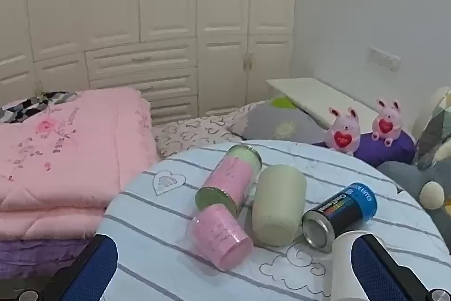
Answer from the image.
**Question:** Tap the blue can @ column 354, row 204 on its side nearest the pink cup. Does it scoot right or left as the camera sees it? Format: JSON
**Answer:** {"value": "right"}

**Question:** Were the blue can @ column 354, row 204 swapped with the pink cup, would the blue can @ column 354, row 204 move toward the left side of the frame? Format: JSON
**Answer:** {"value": "yes"}

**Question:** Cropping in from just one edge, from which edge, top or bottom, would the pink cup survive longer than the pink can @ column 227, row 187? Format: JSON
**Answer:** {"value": "top"}

